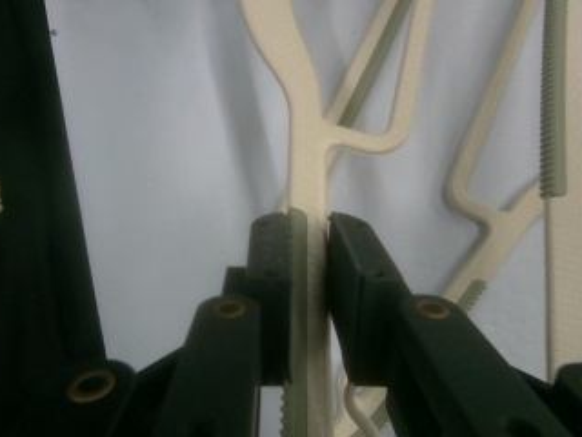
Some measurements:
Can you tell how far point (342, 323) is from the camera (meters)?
0.080
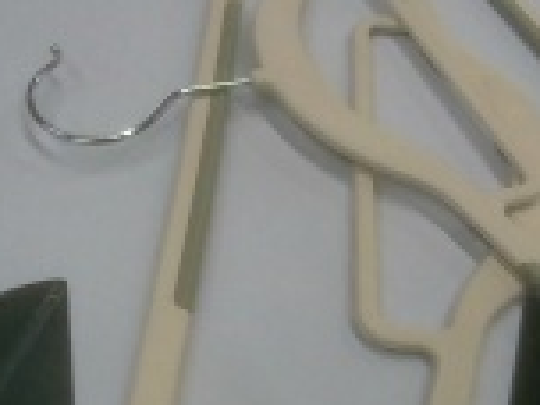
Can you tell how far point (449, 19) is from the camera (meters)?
0.326
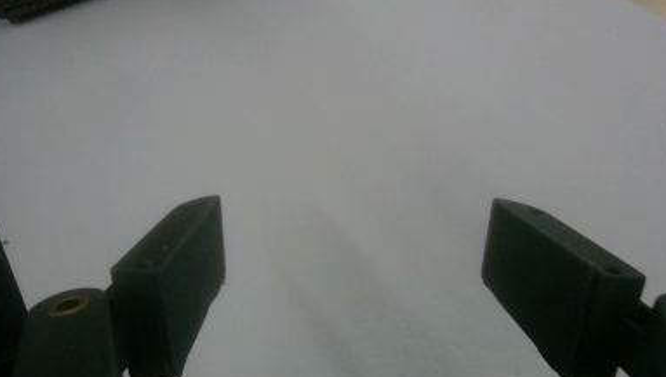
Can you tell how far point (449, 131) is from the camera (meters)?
0.251
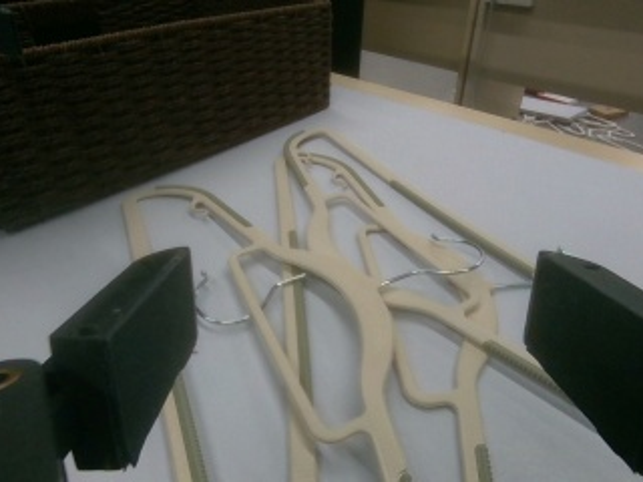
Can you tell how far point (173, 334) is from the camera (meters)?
0.088
